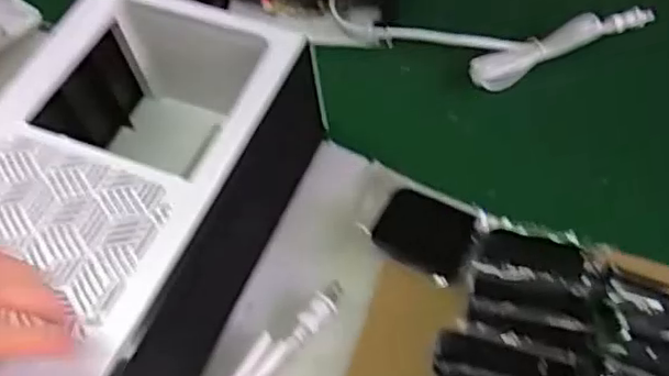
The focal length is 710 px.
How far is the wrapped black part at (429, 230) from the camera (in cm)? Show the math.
Edge pixels: (380, 212), (470, 253)
Physical size ≈ 8.3 cm
Apparent size = √((470 − 380)² + (253 − 212)²) = 99 px
Depth = focal length × physical size / apparent size = 710 × 8.3 / 99 = 59.5 cm
